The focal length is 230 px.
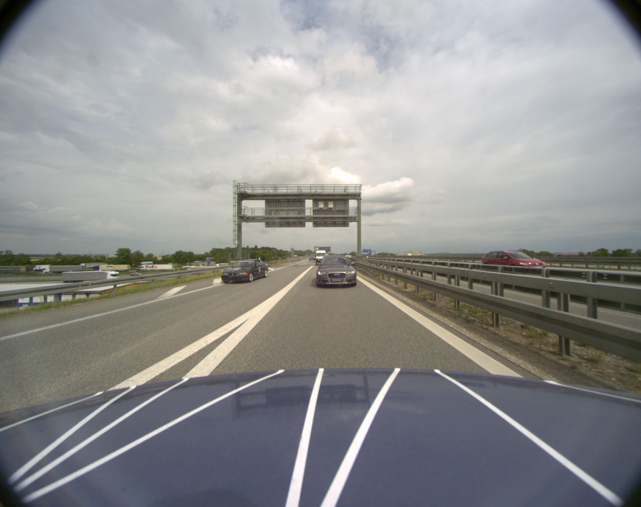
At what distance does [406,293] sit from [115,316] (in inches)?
393

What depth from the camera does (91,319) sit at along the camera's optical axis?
652 cm

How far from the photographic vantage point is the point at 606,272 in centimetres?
1500

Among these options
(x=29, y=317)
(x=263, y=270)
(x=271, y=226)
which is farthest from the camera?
(x=271, y=226)

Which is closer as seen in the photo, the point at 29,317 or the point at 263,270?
the point at 29,317

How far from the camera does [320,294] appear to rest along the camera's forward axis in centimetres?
942

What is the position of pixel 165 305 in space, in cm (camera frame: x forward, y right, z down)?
(818, -567, 179)

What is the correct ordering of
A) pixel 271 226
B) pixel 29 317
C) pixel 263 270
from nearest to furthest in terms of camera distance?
pixel 29 317
pixel 263 270
pixel 271 226

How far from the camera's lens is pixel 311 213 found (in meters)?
29.1

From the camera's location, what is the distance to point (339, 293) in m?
9.17

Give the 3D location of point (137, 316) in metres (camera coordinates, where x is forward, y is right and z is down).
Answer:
(6.62, -5.43, 1.79)

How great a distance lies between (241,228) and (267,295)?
21.9 meters

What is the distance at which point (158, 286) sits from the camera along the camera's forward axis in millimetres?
13440

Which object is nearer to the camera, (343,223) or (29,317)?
(29,317)

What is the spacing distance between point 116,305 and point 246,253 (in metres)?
20.8

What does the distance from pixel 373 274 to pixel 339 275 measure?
18.3ft

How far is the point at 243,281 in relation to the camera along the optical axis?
12.8 m

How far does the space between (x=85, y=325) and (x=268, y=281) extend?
29.5 ft

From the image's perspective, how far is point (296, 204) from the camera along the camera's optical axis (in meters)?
29.6

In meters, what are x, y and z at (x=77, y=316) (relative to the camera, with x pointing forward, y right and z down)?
(7.00, -7.61, 1.87)

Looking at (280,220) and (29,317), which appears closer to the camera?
(29,317)

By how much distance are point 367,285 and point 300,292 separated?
3.44 meters

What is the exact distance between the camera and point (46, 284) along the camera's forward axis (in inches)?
1996
